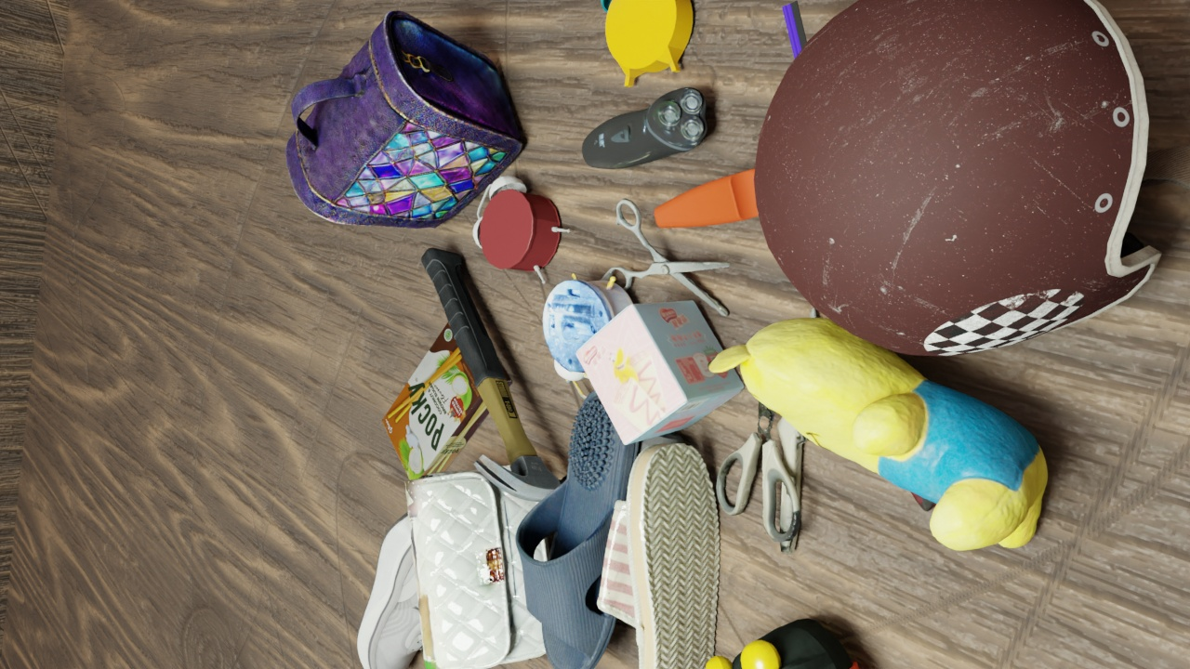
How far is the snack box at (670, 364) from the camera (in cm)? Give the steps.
Edges: (599, 400), (715, 333)
Actual size parallel to the image plane ≈ 11.4 cm
Size in the image = √((715 − 599)² + (400 − 333)²) = 134 px
Focal length ≈ 850 px
Distance = focal length × actual size ÷ size in the image = 850 × 11.4 ÷ 134 = 72.3 cm
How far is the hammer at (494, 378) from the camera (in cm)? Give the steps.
Edges: (426, 250), (534, 501)
Actual size parallel to the image plane ≈ 28.8 cm
Size in the image = √((534 − 426)² + (501 − 250)²) = 273 px
Distance = focal length × actual size ÷ size in the image = 850 × 28.8 ÷ 273 = 89.7 cm
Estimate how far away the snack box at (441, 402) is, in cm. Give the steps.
Edges: (448, 325), (410, 479)
Actual size parallel to the image plane ≈ 18.4 cm
Size in the image = √((448 − 410)² + (479 − 325)²) = 159 px
Distance = focal length × actual size ÷ size in the image = 850 × 18.4 ÷ 159 = 98.4 cm
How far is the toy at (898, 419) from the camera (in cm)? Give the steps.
Edges: (759, 329), (1033, 534)
Actual size parallel to the image plane ≈ 22.6 cm
Size in the image = √((1033 − 759)² + (534 − 329)²) = 342 px
Distance = focal length × actual size ÷ size in the image = 850 × 22.6 ÷ 342 = 56.2 cm
